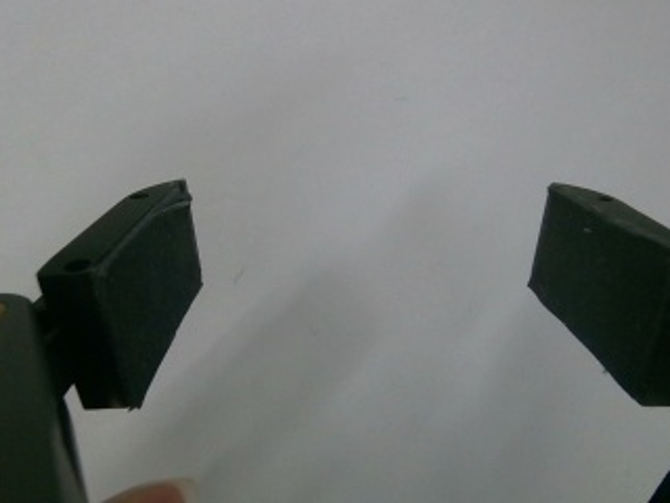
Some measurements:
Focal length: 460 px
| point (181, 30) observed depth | 17.7 centimetres |
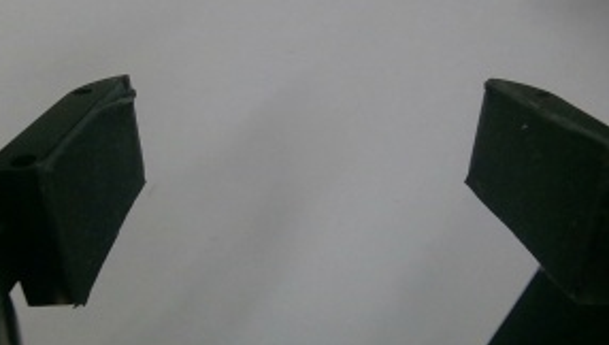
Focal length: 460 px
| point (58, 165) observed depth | 7.2 centimetres |
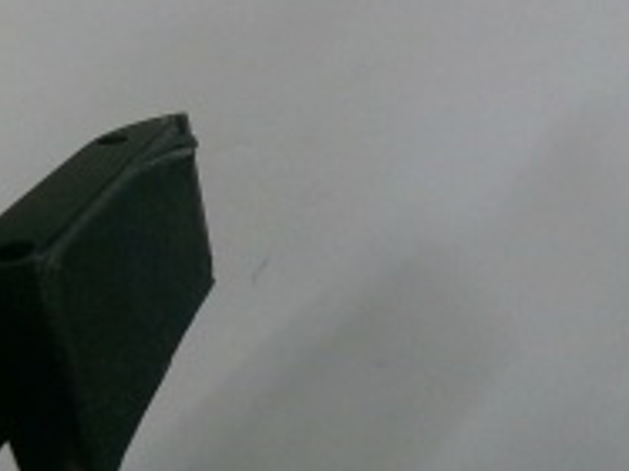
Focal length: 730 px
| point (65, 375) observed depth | 7.5 centimetres |
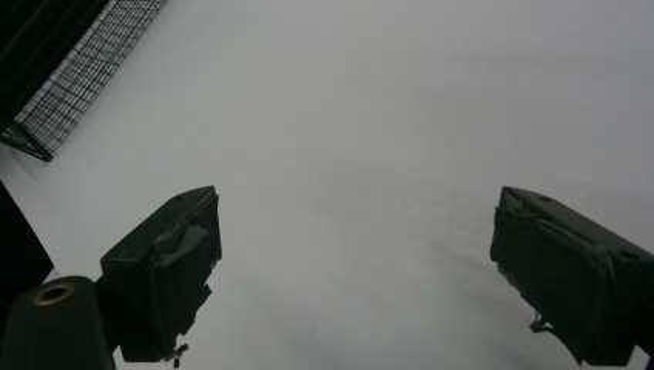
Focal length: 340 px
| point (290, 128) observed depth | 21.7 centimetres |
